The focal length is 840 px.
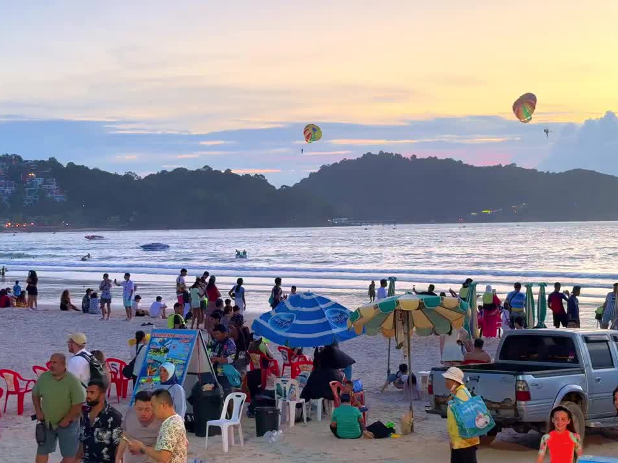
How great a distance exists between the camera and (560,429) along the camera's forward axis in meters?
6.41

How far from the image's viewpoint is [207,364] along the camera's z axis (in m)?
11.7

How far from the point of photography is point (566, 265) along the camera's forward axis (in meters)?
74.3

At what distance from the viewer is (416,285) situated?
160 ft

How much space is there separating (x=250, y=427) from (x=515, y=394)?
4272 mm

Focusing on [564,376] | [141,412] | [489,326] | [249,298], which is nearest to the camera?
[141,412]

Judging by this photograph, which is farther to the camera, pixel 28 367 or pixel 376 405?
pixel 28 367

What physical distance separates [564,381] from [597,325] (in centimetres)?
1686

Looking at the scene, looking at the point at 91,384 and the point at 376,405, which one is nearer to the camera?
the point at 91,384

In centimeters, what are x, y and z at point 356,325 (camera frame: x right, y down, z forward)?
(71, 141, 1254)

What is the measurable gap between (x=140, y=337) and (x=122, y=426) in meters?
5.66

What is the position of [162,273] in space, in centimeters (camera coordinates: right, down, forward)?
(-1099, 317, 6339)

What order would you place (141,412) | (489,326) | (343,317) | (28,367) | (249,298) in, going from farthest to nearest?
1. (249,298)
2. (489,326)
3. (28,367)
4. (343,317)
5. (141,412)

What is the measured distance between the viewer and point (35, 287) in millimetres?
30859

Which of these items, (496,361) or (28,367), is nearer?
(496,361)

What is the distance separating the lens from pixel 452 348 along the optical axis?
48.8ft

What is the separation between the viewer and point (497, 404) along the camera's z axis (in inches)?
387

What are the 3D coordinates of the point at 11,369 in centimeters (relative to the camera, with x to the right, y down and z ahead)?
(-613, 284, 1742)

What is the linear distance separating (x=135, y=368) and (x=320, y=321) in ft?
9.43

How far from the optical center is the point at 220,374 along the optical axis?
484 inches

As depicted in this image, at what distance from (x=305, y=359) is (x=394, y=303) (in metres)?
3.44

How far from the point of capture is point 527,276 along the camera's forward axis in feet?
185

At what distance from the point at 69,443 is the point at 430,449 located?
15.8ft
